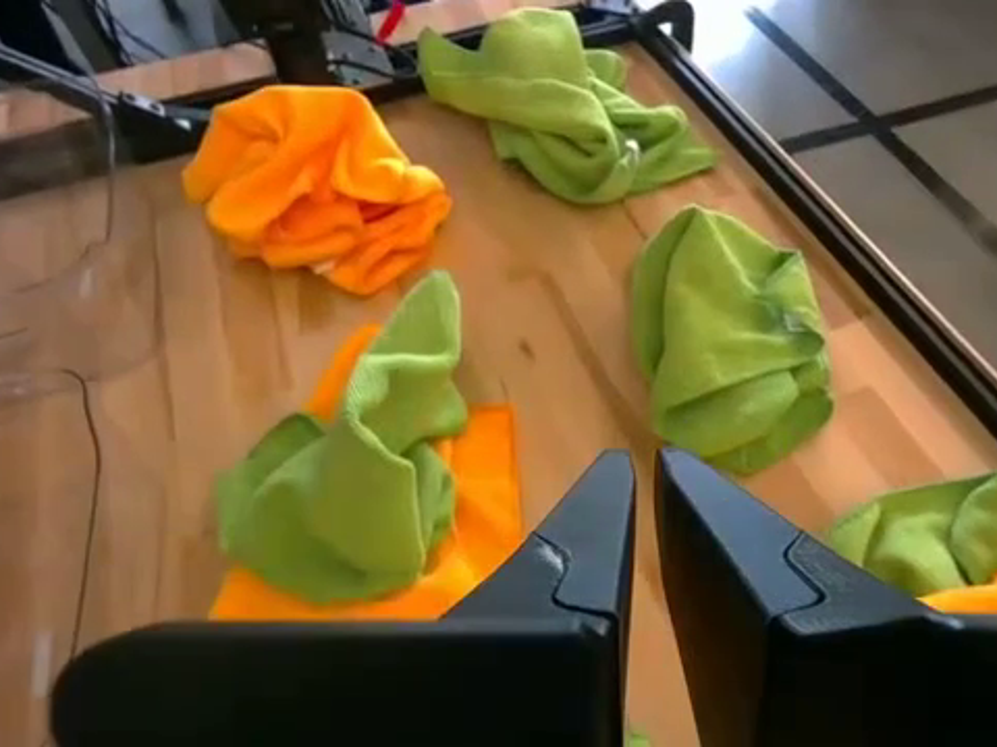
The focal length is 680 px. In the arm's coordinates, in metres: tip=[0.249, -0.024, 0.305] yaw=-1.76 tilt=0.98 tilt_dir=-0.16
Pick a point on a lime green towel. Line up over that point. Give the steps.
Lime green towel: at (728, 320)
Where the gripper would land: (632, 739)
Gap right in the picture ≈ 0.076 m
Gap up in the picture ≈ 0.261 m
Picture right, in the arm's axes = (cos(yaw), sin(yaw)) = (cos(-1.76), sin(-1.76)) = (-0.188, -0.982)
Picture up, in the arm's axes = (-sin(yaw), cos(yaw)) = (0.982, -0.188)
Move = gap right × picture right + gap up × picture up = 0.076 × (-0.188, -0.982) + 0.261 × (0.982, -0.188) = (0.242, -0.124) m
Goal = tip + move = (0.249, -0.024) + (0.242, -0.124) = (0.491, -0.148) m
Length of the move = √(0.242² + (-0.124)²) = 0.272 m
Already lined up (within 0.02 m)? 0.272 ≥ 0.02, so no
